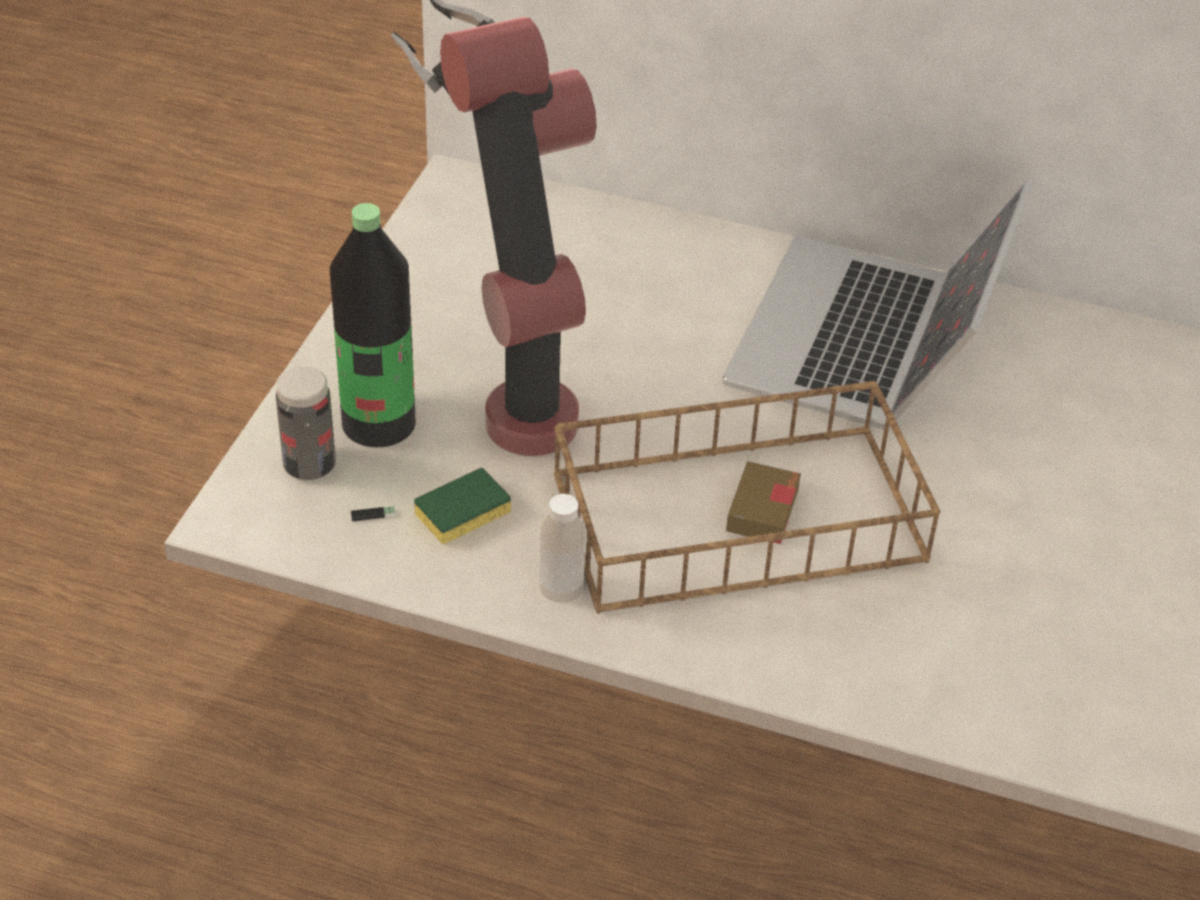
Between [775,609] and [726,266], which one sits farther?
[726,266]

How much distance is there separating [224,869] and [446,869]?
0.294 m

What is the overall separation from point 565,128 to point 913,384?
1.713ft

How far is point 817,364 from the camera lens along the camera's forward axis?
2.423 m

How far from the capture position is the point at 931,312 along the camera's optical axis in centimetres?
249.5

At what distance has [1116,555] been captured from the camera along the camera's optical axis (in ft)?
7.289

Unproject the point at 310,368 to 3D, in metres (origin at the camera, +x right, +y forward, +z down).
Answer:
(-0.325, 2.211, -0.092)

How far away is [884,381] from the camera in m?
2.403

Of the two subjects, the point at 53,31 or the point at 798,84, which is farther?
the point at 53,31

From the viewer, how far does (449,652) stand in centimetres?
289.5

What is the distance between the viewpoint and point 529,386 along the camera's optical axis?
2257 millimetres

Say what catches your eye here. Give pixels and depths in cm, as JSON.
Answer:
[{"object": "jar", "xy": [305, 423], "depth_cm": 219.7}, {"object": "bottle", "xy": [373, 334], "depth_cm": 218.9}]

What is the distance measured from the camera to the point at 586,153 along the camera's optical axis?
265.1 cm

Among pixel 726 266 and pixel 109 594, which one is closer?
pixel 726 266

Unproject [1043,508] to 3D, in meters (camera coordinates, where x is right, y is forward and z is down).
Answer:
(0.512, 2.272, 0.068)

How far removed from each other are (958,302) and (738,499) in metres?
0.386

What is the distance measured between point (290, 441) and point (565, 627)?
0.385 metres

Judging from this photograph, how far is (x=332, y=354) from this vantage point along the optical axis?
2.426 meters
